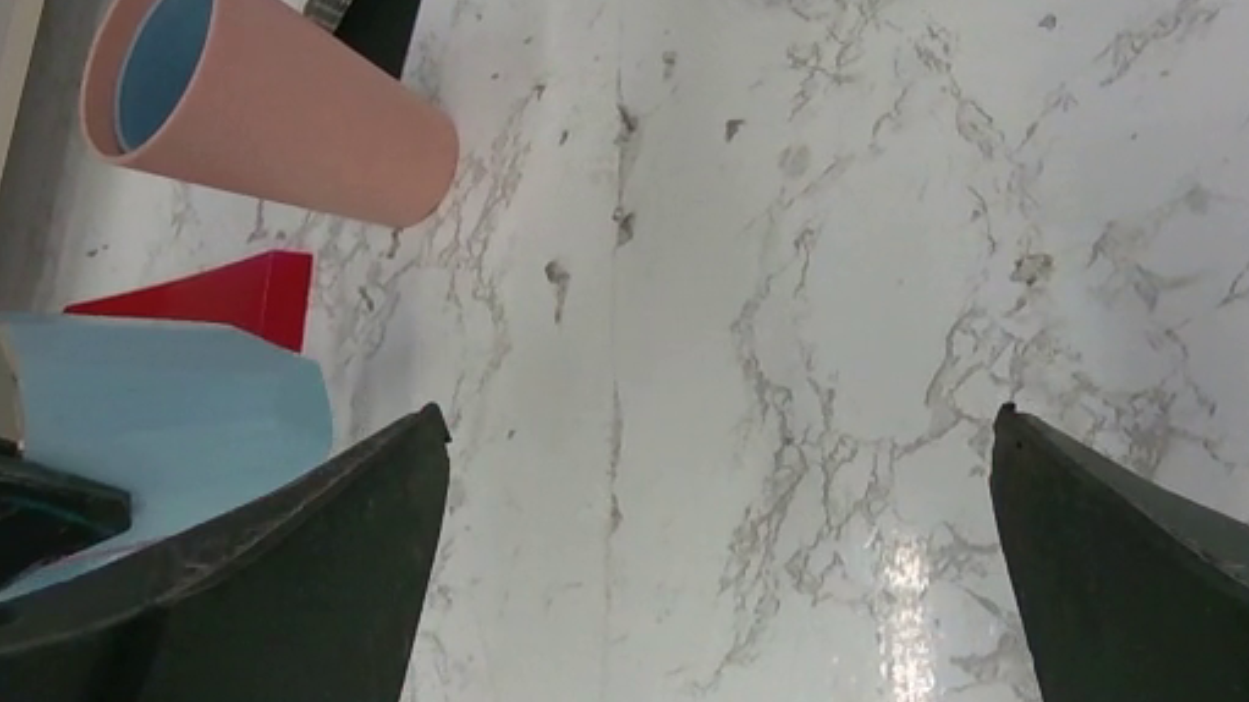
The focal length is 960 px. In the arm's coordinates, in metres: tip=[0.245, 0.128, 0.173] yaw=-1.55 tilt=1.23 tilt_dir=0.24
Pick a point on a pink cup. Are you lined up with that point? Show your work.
Pink cup: pixel (270, 94)
Spot straight below the gripper: (1003, 511)
Gap right in the image ≈ -0.225 m
Gap up in the image ≈ 0.155 m
Image right, in the arm's axes = (cos(yaw), sin(yaw)) = (cos(-1.55), sin(-1.55)) = (0.021, -1.000)
Image up, in the arm's axes = (-sin(yaw), cos(yaw)) = (1.000, 0.021)
Move = gap right * image right + gap up * image up = -0.225 * (0.021, -1.000) + 0.155 * (1.000, 0.021) = (0.150, 0.228) m
Goal = tip + move = (0.245, 0.128) + (0.150, 0.228) = (0.395, 0.356) m
Length of the move = sqrt(0.150^2 + 0.228^2) = 0.273 m
Lined up (within 0.02 m)? 0.273 >= 0.02, so no
